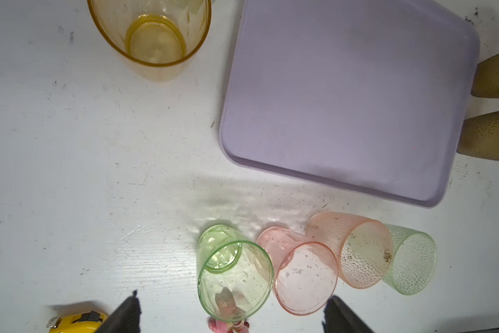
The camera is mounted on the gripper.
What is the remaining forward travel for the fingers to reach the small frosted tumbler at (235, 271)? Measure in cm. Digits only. 14.4
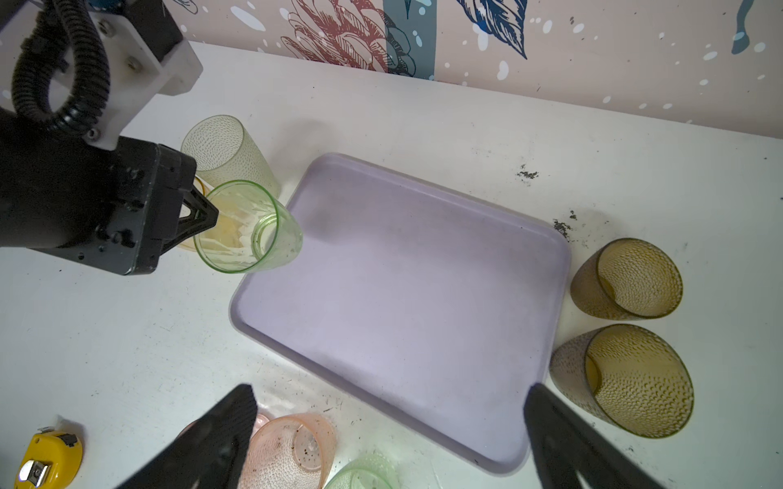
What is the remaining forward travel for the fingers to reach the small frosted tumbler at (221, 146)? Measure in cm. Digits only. 32.4
